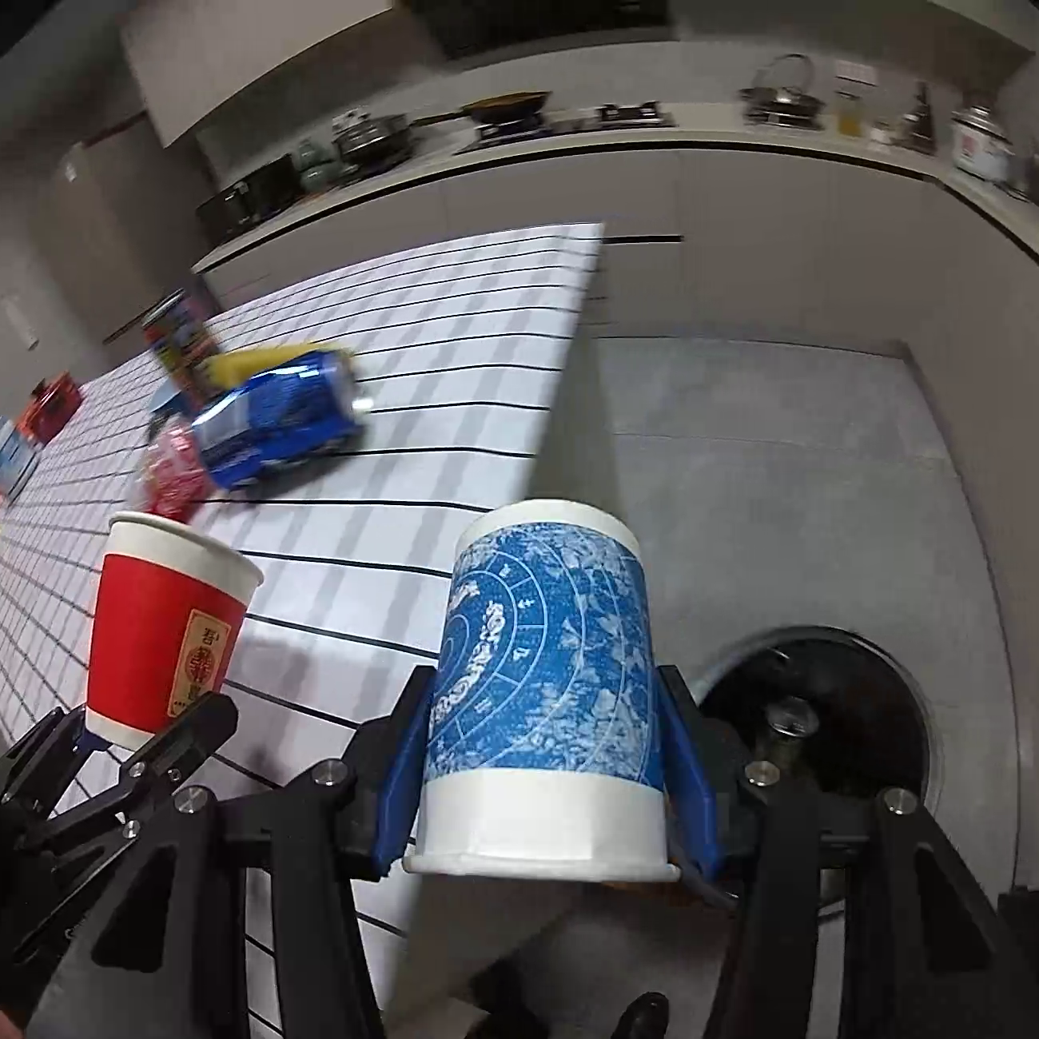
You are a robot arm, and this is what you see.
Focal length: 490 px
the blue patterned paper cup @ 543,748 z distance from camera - 8.3 centimeters.
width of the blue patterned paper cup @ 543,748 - 4.6 centimeters.
